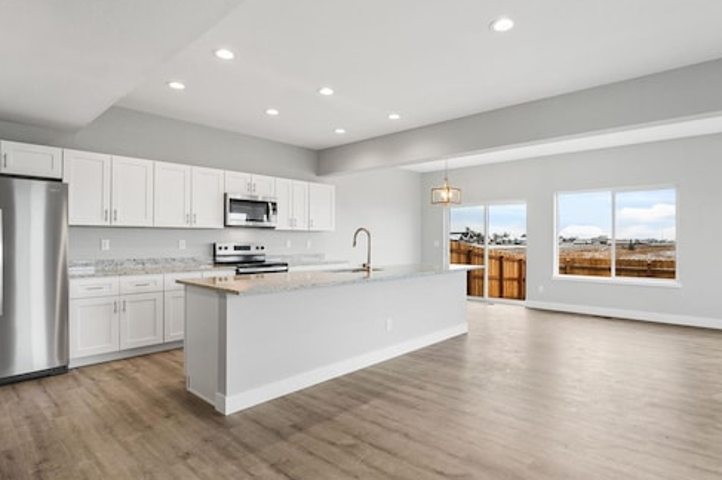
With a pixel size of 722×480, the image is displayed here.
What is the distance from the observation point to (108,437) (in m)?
2.65

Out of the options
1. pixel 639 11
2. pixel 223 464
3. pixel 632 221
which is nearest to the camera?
pixel 223 464

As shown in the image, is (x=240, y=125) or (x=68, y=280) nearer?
(x=68, y=280)

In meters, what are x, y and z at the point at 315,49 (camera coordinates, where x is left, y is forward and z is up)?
(0.36, 3.36, 1.49)

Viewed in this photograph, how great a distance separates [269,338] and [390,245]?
5673 mm

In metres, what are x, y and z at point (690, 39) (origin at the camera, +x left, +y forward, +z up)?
(-2.45, 3.08, 1.49)

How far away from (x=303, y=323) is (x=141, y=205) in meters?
2.53

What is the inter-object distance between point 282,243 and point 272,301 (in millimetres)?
3299

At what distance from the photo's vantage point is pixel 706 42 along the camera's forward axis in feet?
10.2

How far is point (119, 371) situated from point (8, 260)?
133 cm

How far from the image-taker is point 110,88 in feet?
10.7

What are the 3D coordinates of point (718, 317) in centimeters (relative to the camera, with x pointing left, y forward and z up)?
(-502, 576, -110)

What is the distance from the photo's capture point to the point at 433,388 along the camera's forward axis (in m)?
3.45

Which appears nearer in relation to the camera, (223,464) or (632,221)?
(223,464)

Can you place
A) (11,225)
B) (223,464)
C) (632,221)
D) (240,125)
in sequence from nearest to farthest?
(223,464) < (11,225) < (240,125) < (632,221)

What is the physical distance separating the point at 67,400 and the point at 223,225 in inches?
104

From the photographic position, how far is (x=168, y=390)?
3.48 meters

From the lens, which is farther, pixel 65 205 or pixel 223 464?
pixel 65 205

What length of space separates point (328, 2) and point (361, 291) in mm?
2416

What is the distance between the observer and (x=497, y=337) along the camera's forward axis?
529cm

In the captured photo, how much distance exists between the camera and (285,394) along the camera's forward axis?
131 inches

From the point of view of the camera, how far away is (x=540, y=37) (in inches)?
122

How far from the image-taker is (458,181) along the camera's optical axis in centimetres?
884
